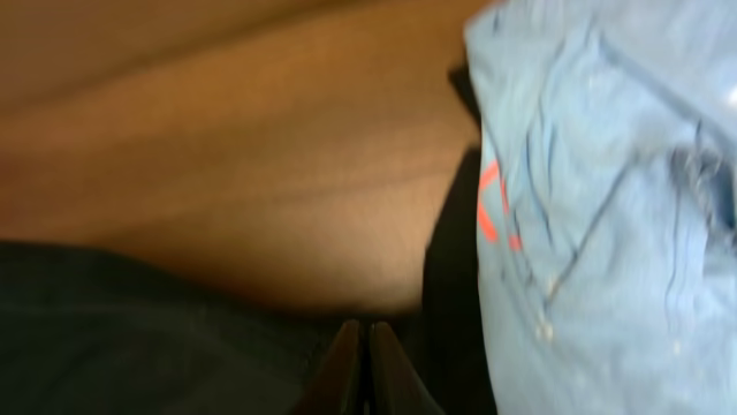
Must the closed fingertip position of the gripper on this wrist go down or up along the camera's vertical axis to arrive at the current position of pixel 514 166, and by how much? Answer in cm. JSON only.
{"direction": "up", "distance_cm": 6.4}

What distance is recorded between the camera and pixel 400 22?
334mm

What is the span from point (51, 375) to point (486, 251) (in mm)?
395

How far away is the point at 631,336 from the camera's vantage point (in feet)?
0.816

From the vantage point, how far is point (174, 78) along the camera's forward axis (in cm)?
36.2

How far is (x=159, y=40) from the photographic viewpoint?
367mm

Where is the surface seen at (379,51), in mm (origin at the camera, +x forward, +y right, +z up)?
(332, 13, 138)

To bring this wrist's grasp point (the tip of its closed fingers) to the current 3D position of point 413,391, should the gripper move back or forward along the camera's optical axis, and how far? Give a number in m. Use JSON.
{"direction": "back", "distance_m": 0.035}

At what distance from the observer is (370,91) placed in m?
0.327

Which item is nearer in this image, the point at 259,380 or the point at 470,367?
the point at 470,367

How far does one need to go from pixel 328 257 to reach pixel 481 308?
125mm

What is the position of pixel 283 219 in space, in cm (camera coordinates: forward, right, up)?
(32.0, -6.9, -1.2)

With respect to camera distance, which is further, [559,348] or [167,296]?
[167,296]

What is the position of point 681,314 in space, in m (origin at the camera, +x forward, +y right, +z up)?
(0.243, 0.208, -0.071)

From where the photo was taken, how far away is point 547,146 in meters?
0.278

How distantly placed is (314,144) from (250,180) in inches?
2.59

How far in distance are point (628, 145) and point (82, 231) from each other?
0.468 m

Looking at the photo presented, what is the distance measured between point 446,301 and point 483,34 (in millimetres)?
210

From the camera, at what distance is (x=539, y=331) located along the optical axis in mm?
263

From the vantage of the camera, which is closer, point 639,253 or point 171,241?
point 639,253

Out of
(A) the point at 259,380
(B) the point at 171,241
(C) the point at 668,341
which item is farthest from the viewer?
(B) the point at 171,241

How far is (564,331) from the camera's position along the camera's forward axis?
260 millimetres

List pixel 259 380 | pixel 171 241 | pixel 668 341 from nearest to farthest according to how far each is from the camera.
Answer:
pixel 668 341
pixel 259 380
pixel 171 241

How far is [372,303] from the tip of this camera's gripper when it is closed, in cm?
20.6

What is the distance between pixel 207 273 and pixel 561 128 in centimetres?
31.0

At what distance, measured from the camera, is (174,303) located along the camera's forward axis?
1.055ft

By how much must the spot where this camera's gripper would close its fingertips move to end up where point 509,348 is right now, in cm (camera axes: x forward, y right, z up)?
(16.9, 10.3, -6.7)
